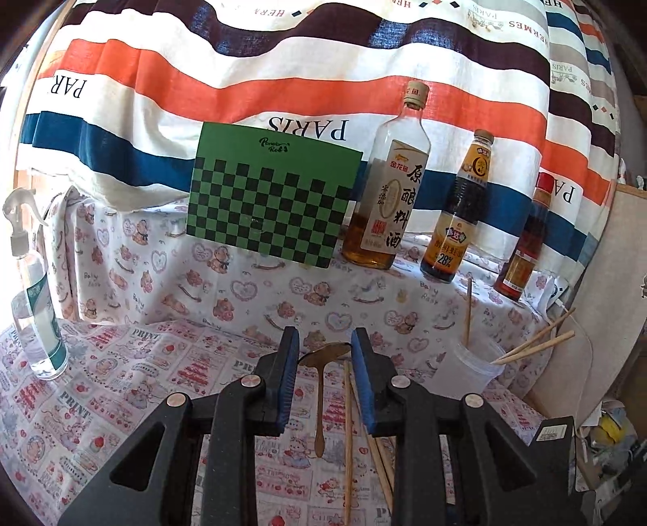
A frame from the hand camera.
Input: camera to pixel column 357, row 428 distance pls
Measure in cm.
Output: 24.4 centimetres
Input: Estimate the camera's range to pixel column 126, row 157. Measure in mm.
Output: 249 millimetres
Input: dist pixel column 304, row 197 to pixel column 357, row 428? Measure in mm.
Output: 263 millimetres
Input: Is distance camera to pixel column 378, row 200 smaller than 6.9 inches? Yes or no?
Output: no
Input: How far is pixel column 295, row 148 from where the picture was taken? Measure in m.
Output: 0.223 metres
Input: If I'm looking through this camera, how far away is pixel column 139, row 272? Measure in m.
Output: 0.301 metres
